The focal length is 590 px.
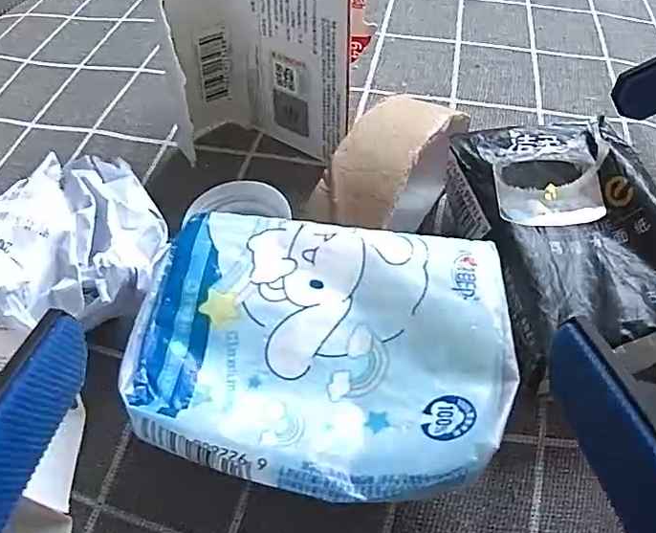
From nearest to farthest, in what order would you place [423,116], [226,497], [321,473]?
[321,473] < [226,497] < [423,116]

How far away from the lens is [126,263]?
5.16 inches

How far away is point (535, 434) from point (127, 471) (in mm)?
96

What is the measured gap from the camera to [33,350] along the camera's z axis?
95 mm

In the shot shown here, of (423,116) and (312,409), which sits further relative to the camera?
(423,116)

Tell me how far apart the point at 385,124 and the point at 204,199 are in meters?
0.058

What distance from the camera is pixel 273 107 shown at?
0.187 m

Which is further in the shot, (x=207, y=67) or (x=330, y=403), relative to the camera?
(x=207, y=67)

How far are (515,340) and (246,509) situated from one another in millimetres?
71

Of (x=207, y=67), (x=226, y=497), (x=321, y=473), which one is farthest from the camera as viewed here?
(x=207, y=67)

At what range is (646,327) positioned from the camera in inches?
4.77

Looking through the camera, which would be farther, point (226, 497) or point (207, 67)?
point (207, 67)

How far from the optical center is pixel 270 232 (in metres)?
0.133

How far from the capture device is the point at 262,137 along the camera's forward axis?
19.8 centimetres

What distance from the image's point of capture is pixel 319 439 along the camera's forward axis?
109 mm

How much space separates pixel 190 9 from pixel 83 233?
8.2 centimetres

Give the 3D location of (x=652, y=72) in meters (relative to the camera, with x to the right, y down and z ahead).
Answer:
(0.100, -0.054, 0.152)

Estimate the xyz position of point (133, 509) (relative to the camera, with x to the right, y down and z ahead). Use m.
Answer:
(-0.044, 0.059, 0.125)

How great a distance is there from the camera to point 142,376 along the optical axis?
0.376ft

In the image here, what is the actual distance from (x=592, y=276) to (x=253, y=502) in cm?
9.4

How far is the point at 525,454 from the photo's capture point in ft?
0.421

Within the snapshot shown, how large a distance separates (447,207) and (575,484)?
0.083 metres

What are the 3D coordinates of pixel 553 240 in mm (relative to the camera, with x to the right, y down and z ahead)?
(55, -5, 137)
